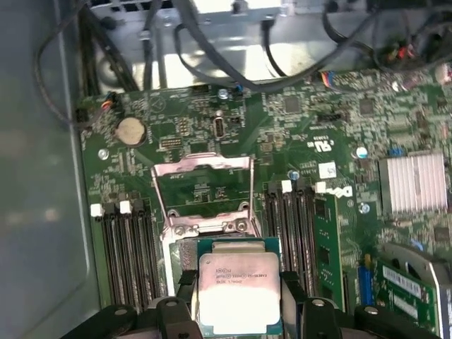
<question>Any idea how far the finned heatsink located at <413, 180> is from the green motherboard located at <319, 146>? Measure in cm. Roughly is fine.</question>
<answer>7 centimeters</answer>
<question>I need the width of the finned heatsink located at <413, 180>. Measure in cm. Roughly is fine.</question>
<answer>5 centimeters</answer>
